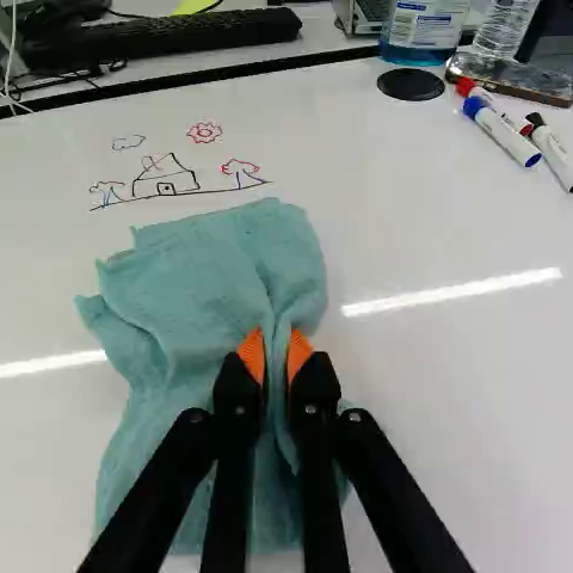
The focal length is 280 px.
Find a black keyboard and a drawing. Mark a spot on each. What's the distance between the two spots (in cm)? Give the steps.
Black keyboard: at (80, 47), depth ≈ 43.4 cm
Drawing: at (205, 131), depth ≈ 35.9 cm
Gap in the image plane ≈ 28.5 cm
Depth gap = 43.4 − 35.9 = 7.5 cm
Total distance = √(gap in the image plane² + depth gap²) = √(28.5² + 7.5²) = 29.5 cm
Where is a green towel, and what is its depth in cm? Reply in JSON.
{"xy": [203, 279], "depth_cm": 21.8}
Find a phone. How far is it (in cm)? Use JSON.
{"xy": [503, 76], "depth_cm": 37.2}
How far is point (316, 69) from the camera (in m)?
0.427
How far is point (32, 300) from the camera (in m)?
0.242
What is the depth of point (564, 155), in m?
0.281
